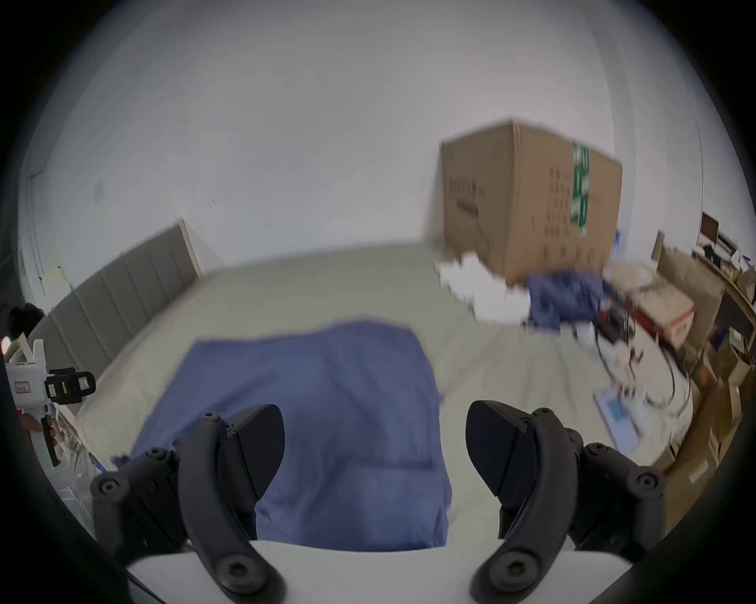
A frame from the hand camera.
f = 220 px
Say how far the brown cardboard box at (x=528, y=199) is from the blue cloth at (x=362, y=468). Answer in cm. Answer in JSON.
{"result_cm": 70.0}
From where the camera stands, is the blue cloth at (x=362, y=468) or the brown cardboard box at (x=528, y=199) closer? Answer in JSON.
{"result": "blue cloth"}
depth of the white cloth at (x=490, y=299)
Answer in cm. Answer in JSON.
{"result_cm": 55.8}
